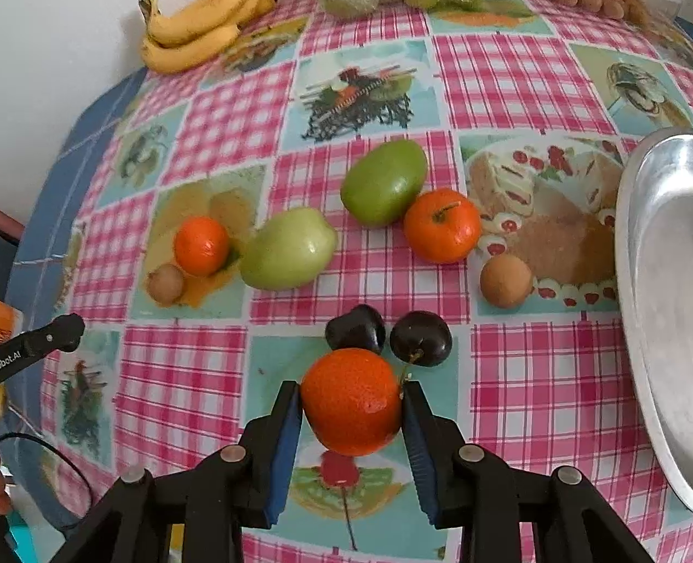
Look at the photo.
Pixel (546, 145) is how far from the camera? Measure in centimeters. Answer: Approximately 17.1 centimeters.
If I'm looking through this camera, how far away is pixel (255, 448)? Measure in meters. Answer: Approximately 0.078 meters.
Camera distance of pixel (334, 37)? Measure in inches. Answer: Approximately 10.3 inches.
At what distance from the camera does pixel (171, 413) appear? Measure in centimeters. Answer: Approximately 18.5 centimeters.
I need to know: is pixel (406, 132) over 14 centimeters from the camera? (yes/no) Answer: Yes.
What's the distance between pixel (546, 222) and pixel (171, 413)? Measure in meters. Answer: Approximately 0.253 meters.
